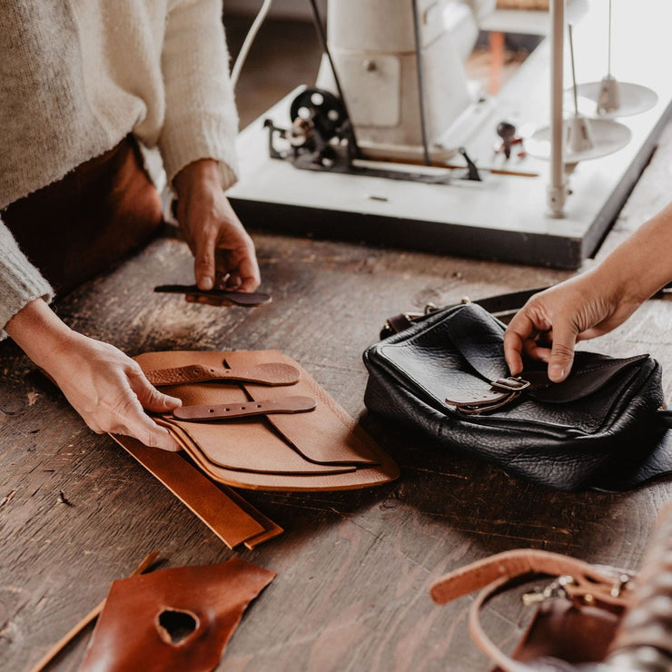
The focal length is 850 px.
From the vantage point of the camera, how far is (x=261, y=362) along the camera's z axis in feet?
3.97

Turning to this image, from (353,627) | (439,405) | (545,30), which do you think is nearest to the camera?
(353,627)

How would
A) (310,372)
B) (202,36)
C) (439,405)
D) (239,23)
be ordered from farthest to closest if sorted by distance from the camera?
(239,23) → (202,36) → (310,372) → (439,405)

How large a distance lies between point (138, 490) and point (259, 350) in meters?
0.34

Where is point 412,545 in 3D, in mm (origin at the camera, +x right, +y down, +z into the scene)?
(82, 223, 904)

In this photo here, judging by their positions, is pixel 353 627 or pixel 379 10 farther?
pixel 379 10

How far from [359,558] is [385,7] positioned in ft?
3.65

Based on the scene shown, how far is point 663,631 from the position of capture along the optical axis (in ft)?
1.74

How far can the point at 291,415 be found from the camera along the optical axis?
3.52 ft

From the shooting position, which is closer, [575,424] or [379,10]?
[575,424]

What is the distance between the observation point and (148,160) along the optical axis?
1551 millimetres

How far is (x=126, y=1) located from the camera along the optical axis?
1308 millimetres

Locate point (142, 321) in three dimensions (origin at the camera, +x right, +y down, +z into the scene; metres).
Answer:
(-0.31, -0.02, 1.38)

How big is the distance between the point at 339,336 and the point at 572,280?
37cm

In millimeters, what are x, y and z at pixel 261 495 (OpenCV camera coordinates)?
(-88, 187, 996)

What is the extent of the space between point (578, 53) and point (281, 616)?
5.79 ft

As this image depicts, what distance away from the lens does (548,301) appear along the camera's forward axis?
1.07 meters

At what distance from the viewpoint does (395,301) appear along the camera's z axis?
1.39 m

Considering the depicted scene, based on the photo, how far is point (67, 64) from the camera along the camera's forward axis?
1229 mm

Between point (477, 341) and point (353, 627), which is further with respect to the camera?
point (477, 341)

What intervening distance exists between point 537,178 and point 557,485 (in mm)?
881

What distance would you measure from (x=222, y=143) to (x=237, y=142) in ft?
1.60

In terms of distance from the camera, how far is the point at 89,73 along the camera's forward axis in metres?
1.31
